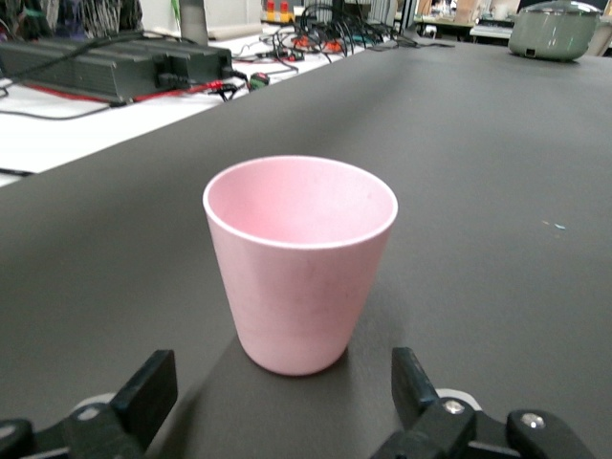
I'm trying to figure out if the spot at pixel (129, 160) or the spot at pixel (90, 116) is closer to the camera. Which?
the spot at pixel (129, 160)
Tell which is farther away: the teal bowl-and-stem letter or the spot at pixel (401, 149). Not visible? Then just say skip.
skip
